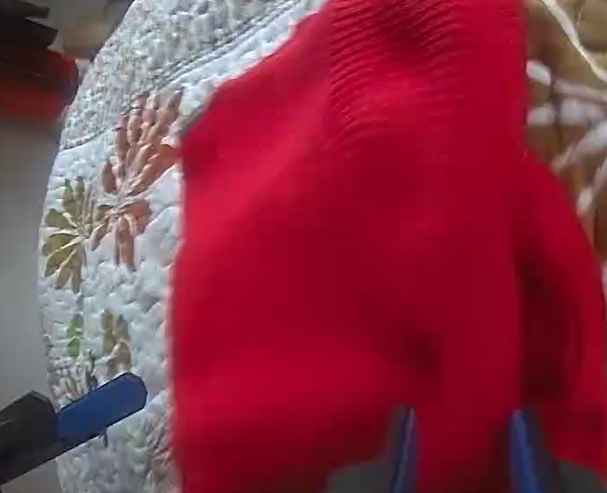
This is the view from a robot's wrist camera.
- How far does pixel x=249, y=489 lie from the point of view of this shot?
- 20.5 cm
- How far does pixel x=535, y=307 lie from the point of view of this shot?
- 13.4 cm
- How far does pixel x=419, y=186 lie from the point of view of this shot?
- 14.8 cm
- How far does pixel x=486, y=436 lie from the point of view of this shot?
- 13.0 cm
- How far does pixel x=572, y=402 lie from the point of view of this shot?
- 12.4 cm
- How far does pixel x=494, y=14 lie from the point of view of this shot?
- 14.4 cm
